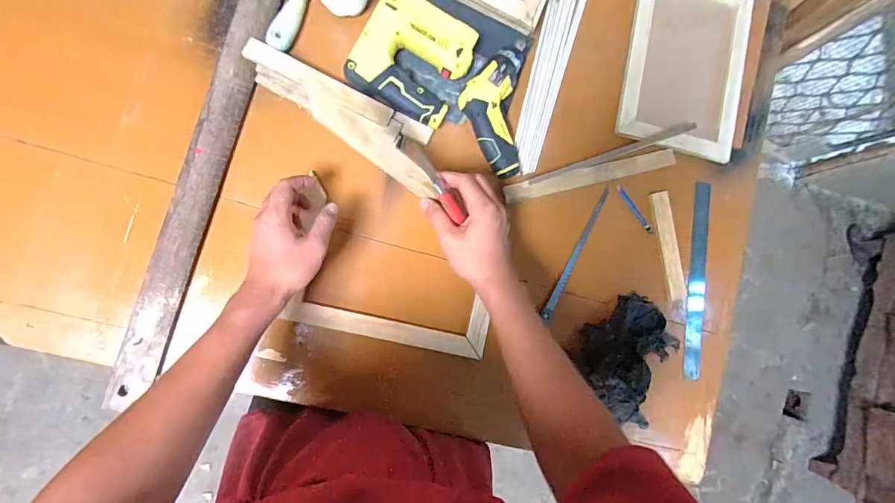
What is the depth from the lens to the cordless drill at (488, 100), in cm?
60.8
